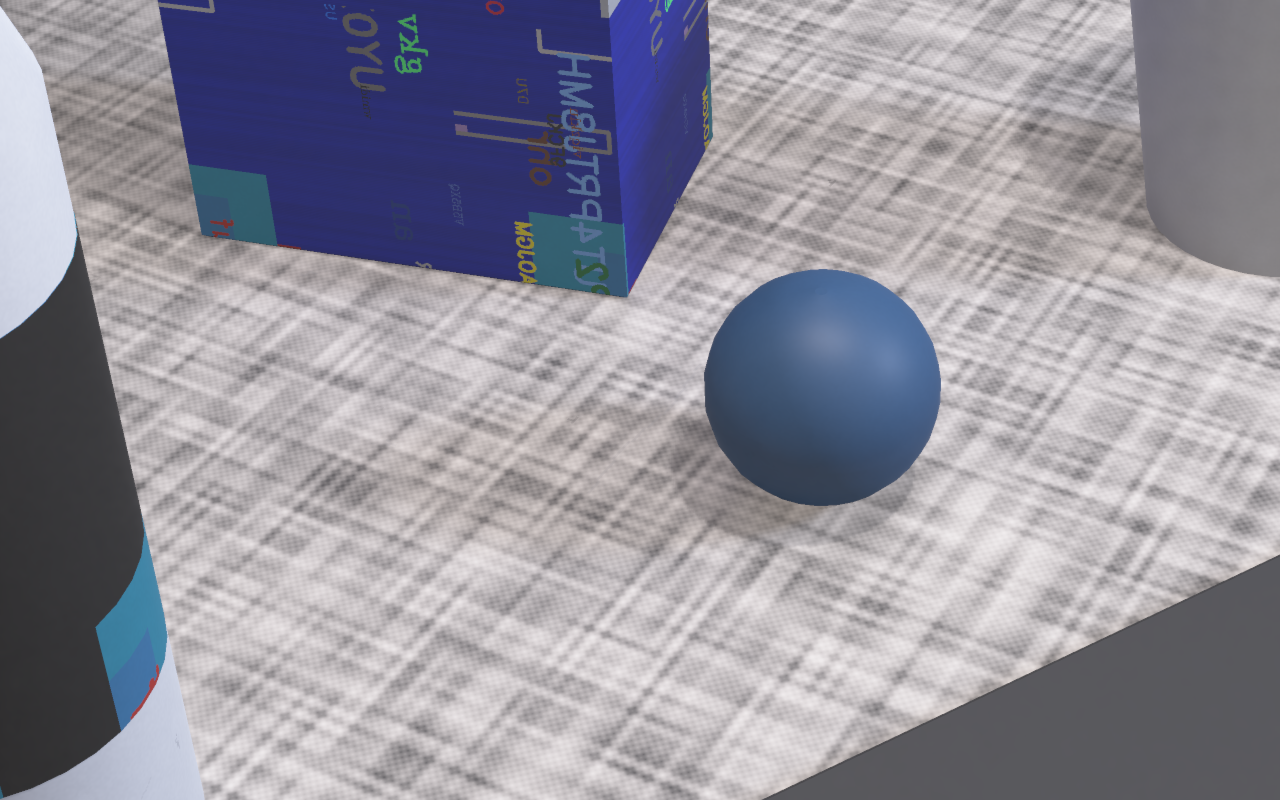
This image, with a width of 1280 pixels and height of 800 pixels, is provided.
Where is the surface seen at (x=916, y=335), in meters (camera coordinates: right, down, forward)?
(0.049, -0.011, 0.457)

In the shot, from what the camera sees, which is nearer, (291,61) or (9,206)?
(9,206)

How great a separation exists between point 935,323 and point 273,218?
14.1 cm

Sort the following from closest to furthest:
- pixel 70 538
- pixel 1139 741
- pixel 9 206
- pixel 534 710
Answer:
pixel 9 206 → pixel 70 538 → pixel 1139 741 → pixel 534 710

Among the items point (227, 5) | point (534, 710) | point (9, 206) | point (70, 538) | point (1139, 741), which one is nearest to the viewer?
point (9, 206)

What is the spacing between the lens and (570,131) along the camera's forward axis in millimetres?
506

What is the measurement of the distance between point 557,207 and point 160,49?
0.146 metres

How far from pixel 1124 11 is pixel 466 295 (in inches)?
7.17

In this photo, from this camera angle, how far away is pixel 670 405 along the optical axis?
1.642ft

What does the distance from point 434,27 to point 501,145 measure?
28mm

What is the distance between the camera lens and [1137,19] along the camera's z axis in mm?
510

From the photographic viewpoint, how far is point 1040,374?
502 millimetres

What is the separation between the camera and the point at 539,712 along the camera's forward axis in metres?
0.437

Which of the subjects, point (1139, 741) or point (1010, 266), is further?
point (1010, 266)

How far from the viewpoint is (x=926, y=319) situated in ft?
1.700

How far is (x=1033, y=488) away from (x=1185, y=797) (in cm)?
9.0

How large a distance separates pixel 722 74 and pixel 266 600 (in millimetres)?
193

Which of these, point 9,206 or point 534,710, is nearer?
point 9,206

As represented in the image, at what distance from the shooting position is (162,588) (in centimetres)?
46.6

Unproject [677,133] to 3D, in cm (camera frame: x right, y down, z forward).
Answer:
(0.8, -5.6, 54.5)

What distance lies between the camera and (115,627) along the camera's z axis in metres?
0.374

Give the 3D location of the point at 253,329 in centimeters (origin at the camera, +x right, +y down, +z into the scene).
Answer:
(-7.9, -1.4, 52.7)

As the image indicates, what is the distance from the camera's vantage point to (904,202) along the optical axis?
1.808 ft
